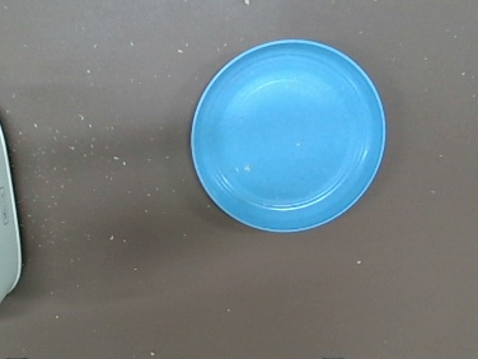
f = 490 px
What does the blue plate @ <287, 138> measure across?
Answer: Something like 19.8 cm.
